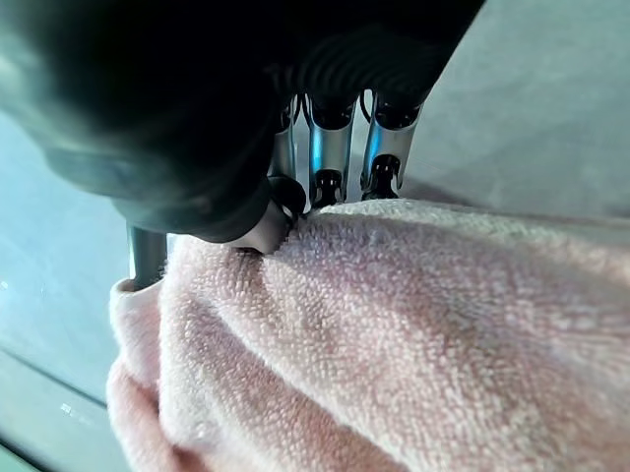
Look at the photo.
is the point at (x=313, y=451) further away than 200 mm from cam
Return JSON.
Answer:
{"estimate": false}
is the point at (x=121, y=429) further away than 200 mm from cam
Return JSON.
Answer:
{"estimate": false}
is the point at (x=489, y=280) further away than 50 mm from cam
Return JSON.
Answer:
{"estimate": true}
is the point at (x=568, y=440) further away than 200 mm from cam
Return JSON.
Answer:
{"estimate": false}
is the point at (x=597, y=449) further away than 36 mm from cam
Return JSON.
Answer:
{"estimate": true}
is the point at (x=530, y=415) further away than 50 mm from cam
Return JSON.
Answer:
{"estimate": true}
